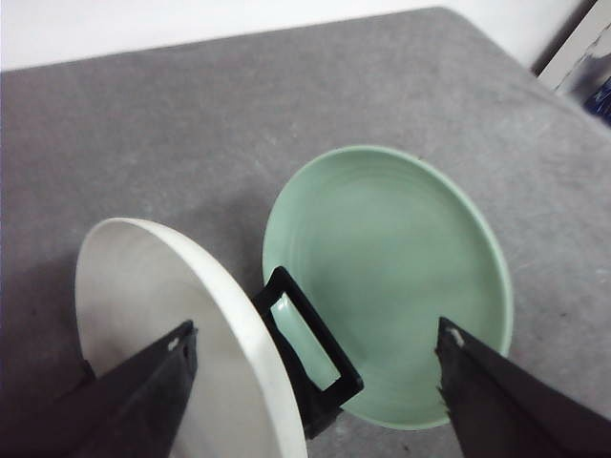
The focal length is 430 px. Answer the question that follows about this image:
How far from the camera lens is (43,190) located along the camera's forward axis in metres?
0.397

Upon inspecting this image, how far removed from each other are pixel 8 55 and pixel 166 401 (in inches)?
20.00

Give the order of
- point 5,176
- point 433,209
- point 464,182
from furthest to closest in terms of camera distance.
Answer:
point 464,182 > point 5,176 > point 433,209

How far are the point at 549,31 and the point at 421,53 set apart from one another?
0.788 metres

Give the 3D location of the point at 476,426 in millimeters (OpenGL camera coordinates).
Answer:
(36, -45, -99)

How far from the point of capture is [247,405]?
0.726 feet

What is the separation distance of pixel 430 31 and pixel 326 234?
0.572m

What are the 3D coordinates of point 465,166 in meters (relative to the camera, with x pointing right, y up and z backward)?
(0.198, 0.083, -0.584)

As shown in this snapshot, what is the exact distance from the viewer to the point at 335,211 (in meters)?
0.347

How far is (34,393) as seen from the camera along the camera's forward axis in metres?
0.309

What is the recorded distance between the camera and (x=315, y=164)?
32.3cm

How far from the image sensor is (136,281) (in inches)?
10.44

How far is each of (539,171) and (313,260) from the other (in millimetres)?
422

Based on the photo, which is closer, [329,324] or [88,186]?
[329,324]

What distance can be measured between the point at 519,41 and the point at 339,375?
47.60 inches

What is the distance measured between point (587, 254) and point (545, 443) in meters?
0.568

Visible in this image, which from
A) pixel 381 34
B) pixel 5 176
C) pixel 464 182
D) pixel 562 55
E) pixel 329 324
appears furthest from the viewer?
pixel 562 55

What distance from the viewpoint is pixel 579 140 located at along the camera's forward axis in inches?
27.53

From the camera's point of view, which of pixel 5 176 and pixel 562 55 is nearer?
pixel 5 176

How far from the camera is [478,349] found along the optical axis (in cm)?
10.6

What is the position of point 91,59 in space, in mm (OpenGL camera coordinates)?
(-263, 196, -505)

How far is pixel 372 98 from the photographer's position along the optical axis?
613 millimetres

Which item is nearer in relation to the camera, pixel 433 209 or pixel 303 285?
pixel 433 209
